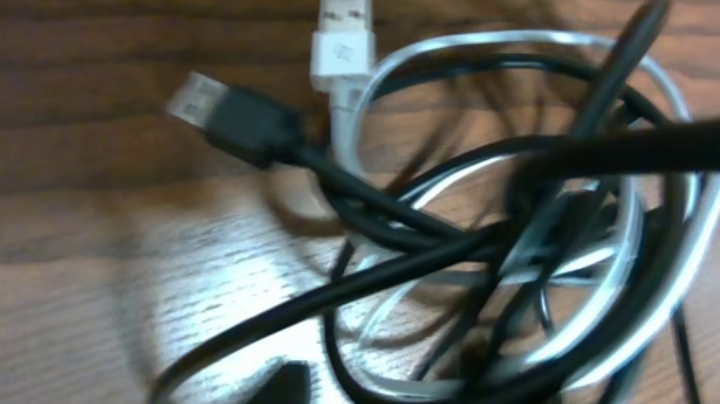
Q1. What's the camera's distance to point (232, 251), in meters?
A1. 0.127

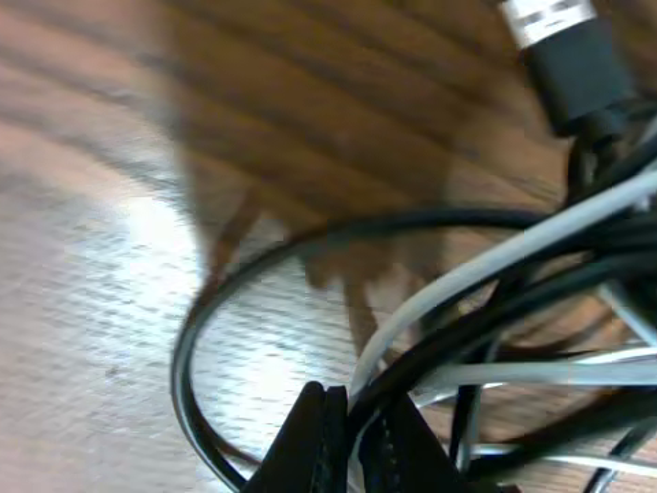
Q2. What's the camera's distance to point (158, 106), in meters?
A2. 0.092

